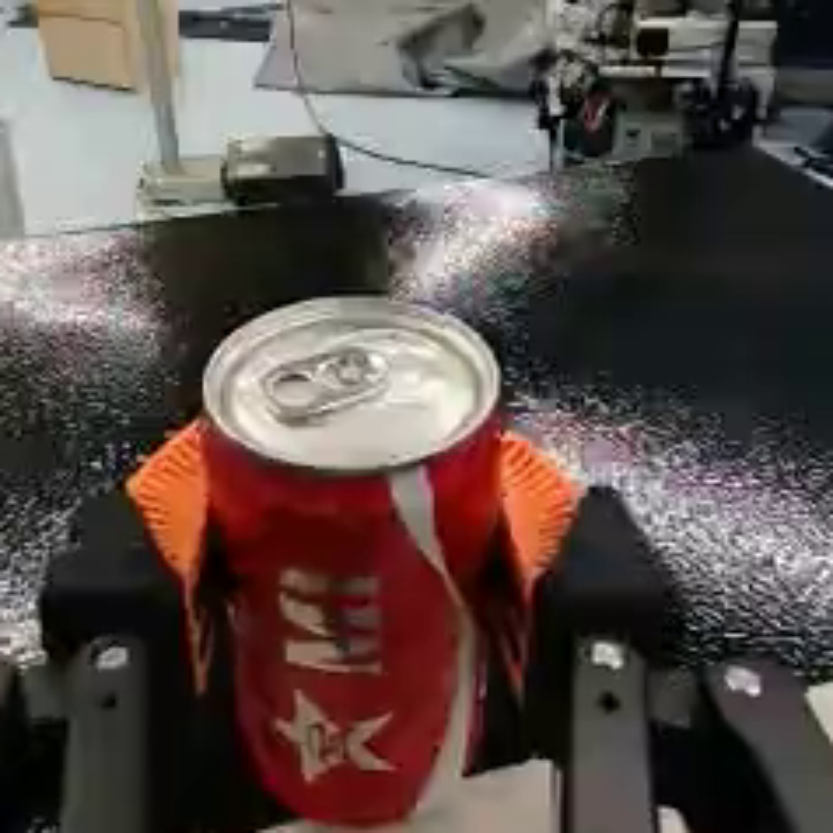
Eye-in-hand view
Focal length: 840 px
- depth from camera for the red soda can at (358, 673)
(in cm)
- I'd estimate 16.0 cm.
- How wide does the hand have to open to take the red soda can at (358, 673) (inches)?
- 1.9 in
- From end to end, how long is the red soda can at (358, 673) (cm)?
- Around 11.4 cm long.
